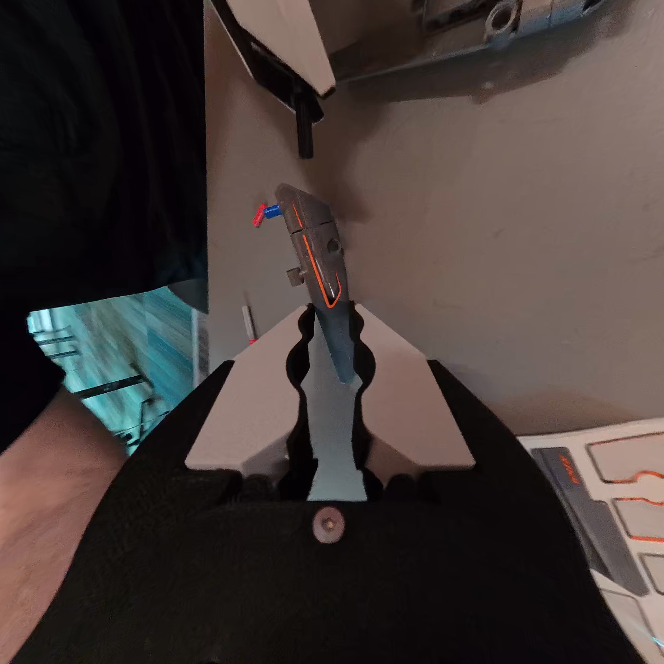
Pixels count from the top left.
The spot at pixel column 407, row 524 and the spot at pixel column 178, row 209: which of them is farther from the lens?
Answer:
The spot at pixel column 178, row 209.
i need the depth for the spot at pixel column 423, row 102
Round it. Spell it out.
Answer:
Eleven centimetres.
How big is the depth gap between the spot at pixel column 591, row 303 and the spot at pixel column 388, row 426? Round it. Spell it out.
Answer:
Two centimetres.
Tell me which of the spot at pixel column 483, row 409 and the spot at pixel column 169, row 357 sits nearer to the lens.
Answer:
The spot at pixel column 483, row 409.
